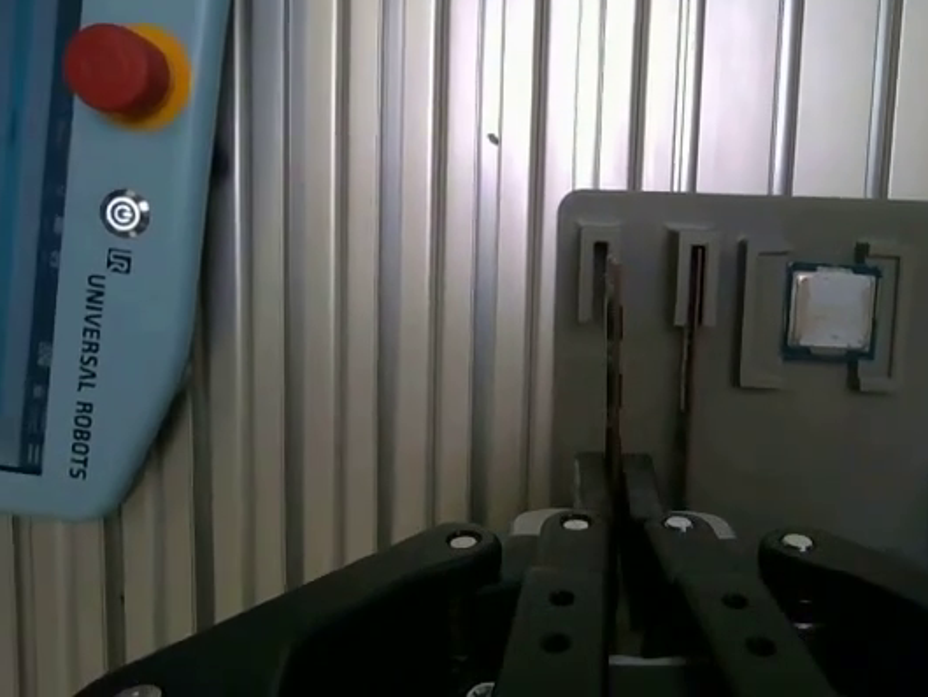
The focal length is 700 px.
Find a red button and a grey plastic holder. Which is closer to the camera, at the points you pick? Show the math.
Red button: pixel (116, 72), depth ≈ 22.5 cm
Grey plastic holder: pixel (834, 446), depth ≈ 27.8 cm
Depths: 22.5 < 27.8
Closer to the camera: red button
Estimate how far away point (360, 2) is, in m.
0.272
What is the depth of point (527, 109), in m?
0.276
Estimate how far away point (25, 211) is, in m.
0.252
